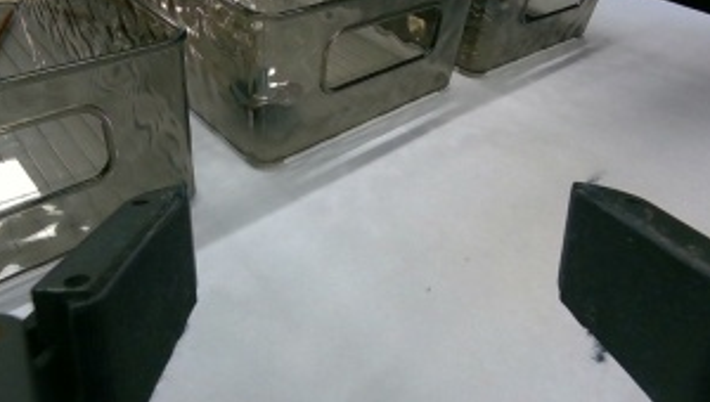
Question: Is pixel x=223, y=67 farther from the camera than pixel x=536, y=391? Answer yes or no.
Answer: yes

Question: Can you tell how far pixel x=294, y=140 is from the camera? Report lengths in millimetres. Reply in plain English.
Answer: Relative to the camera, pixel x=294, y=140 sits at a depth of 245 mm.

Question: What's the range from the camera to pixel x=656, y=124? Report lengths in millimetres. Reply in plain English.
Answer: Pixel x=656, y=124 has a depth from the camera of 322 mm.

